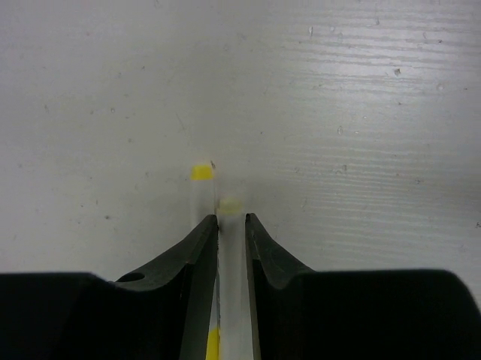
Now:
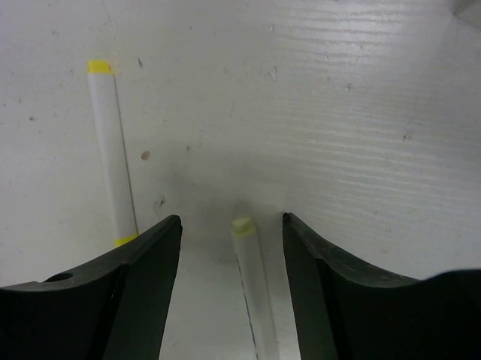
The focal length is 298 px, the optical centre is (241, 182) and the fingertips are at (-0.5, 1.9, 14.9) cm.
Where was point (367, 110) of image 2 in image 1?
[438, 200]
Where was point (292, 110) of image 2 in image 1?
[364, 203]
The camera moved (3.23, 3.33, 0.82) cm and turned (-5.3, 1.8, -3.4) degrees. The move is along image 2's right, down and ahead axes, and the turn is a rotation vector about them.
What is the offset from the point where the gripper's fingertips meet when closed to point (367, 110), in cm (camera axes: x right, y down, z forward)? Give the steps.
Same point in image 1: (438, 200)
Lens distortion: small
Without the rotation = (438, 200) rotated by (5.3, -1.8, 3.4) degrees = (424, 183)
Disparity in y = 183 − 110 = 73 px
Pixels from centre = 183 − 182 = 1 px
Depth = (focal length × move down − pixels from centre × move ahead) / disparity = (298 × 3.33 − 1 × 0.82) / 73 = (992.34 − 0.82) / 73 = 991.52 / 73 = 13.6 cm
Right of the camera = (x − centre x) × depth / focal length = (367 − 241) × 13.6 / 298 = 5.8 cm
Down from the camera = (y − centre y) × depth / focal length = (110 − 182) × 13.6 / 298 = -3.3 cm
Offset = (right, down, depth) − fingertips = (5.8, -3.3, 13.6) − (-0.5, 1.9, 14.9) = (6.3, -5.2, -1.3) cm
Between the fingers? no
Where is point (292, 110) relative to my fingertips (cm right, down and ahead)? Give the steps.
Same point in image 1: (364, 203)
Lens distortion: small
Without the rotation = (364, 203) rotated by (5.3, -1.8, 3.4) degrees = (352, 182)
Disparity in y = 182 − 110 = 72 px
Pixels from centre = 182 − 182 = 0 px
Depth = (focal length × move down − pixels from centre × move ahead) / disparity = (298 × 3.33 − 0 × 0.82) / 72 = (992.34 − 0) / 72 = 992.34 / 72 = 13.8 cm
Right of the camera = (x − centre x) × depth / focal length = (292 − 241) × 13.8 / 298 = 2.4 cm
Down from the camera = (y − centre y) × depth / focal length = (110 − 182) × 13.8 / 298 = -3.3 cm
Offset = (right, down, depth) − fingertips = (2.4, -3.3, 13.8) − (-0.5, 1.9, 14.9) = (2.9, -5.2, -1.1) cm
Between the fingers? no
